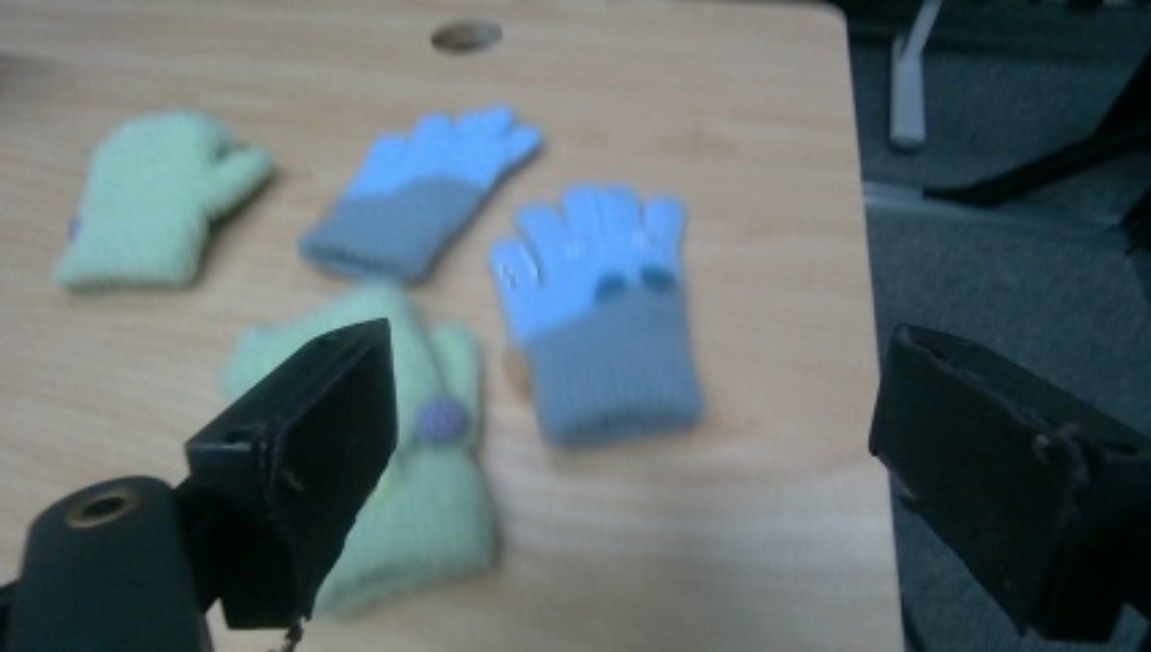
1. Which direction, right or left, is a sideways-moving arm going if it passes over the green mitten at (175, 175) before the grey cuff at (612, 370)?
right
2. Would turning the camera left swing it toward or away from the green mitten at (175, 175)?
toward
